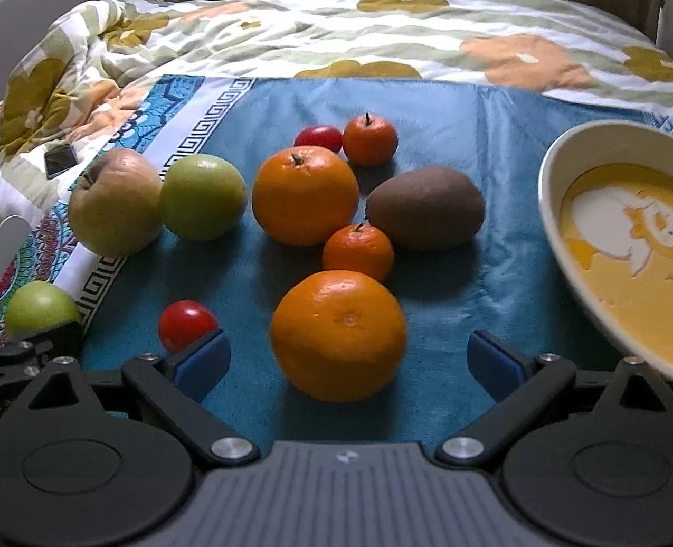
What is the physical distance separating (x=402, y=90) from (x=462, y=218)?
179 millimetres

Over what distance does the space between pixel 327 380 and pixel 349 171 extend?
0.383ft

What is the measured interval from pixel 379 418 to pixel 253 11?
1171mm

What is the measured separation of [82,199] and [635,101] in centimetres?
88.5

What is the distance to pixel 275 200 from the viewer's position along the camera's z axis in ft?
0.69

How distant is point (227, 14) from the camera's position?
94.9cm

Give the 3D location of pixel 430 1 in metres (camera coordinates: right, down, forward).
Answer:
(0.257, -0.739, 0.870)

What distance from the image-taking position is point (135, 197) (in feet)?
0.71

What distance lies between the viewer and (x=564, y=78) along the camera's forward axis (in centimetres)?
62.3

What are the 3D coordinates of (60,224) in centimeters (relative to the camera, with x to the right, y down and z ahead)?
(-24.5, -3.7, 28.4)

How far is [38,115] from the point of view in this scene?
746 mm

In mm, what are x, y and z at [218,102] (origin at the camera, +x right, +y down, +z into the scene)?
(-117, -166, 350)

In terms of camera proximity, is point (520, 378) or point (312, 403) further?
point (312, 403)

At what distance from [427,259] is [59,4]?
1.59 m

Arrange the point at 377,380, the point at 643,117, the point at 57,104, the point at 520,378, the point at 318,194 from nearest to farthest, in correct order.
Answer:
the point at 520,378, the point at 377,380, the point at 318,194, the point at 643,117, the point at 57,104

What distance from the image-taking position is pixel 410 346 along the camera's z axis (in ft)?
0.62

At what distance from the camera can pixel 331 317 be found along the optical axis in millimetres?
156

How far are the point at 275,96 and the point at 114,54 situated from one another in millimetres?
897

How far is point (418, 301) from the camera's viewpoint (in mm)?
204

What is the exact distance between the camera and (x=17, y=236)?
0.26m

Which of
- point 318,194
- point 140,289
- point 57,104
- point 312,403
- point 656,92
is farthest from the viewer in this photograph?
point 57,104

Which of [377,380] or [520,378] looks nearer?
[520,378]
